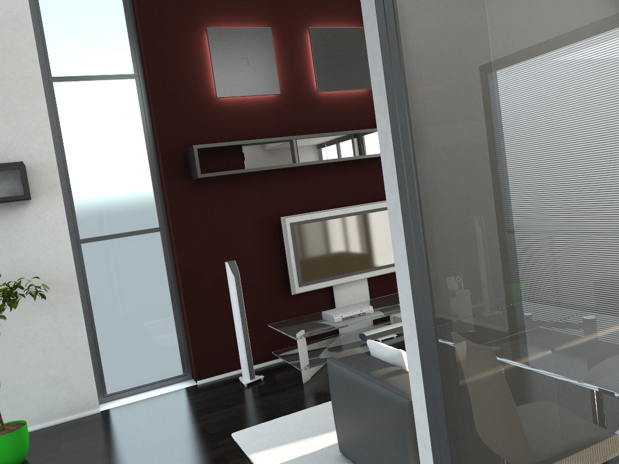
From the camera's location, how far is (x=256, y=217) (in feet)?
18.0

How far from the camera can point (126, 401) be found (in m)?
5.05

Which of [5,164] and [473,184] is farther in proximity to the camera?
[5,164]

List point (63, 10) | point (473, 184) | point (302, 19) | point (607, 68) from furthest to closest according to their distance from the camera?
1. point (302, 19)
2. point (63, 10)
3. point (473, 184)
4. point (607, 68)

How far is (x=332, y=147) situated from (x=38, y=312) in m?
3.15

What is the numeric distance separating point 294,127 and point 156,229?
5.81 feet

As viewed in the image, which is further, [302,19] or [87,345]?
[302,19]

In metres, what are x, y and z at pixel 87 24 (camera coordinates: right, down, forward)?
(-2.07, -1.94, 5.00)

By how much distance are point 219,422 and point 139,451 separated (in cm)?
63

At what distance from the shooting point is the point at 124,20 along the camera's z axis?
5.14 meters

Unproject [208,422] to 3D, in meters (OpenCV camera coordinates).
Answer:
(-0.81, 1.53, 4.29)

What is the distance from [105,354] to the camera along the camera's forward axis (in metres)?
5.11

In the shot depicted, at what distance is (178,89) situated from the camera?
203 inches

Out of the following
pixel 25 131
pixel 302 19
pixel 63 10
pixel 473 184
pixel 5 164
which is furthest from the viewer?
pixel 302 19

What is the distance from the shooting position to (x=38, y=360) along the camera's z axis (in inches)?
184

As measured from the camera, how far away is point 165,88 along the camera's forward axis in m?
5.10

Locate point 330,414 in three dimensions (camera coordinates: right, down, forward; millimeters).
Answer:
(160, 1396, 4106)

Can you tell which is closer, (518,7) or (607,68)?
(607,68)

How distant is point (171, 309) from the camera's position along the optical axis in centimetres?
536

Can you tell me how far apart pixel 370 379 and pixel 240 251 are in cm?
276

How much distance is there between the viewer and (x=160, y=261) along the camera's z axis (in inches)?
209

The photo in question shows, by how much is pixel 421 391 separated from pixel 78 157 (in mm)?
4643

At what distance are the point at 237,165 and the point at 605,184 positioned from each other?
4.88m
